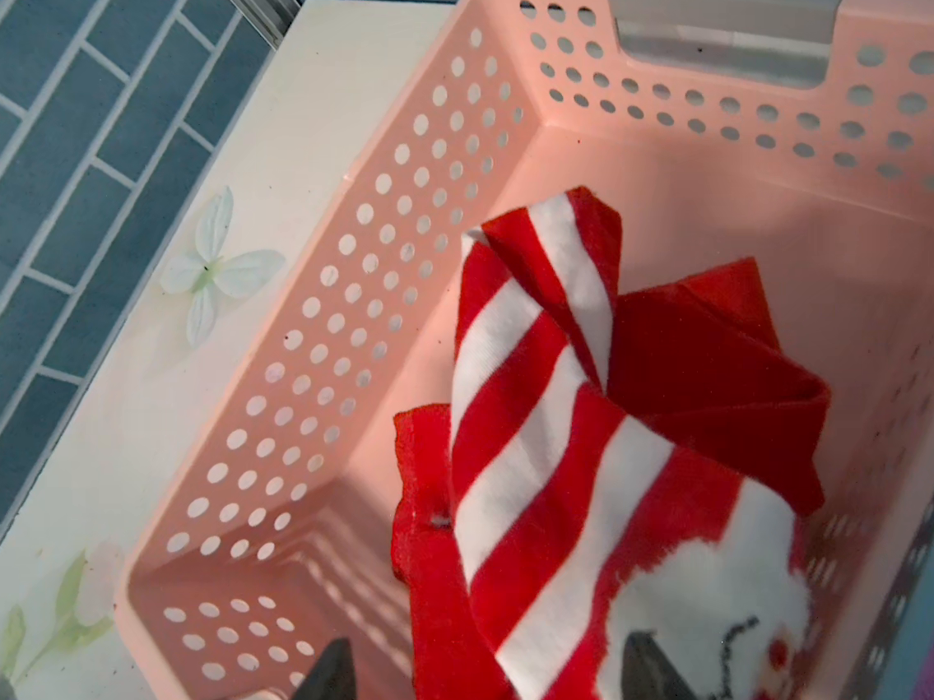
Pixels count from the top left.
Please tell me the depth of the pink basket at (403, 188) as seen from the camera. 248 millimeters
Homework: in the wrist camera image, how far above or below the gripper axis is the pink basket at (403, 188)? Up 34 millimeters
In which direction and by how much should the end effector translate sideways to align with the pink basket at (403, 188)? Left 33 millimeters
Move the jaws to point at the red-and-white striped sock at (539, 428): how far each way? Right 16 millimeters / up 5 millimeters
Along the viewing direction, how far away is the red-and-white striped sock at (539, 428)? 143 millimeters
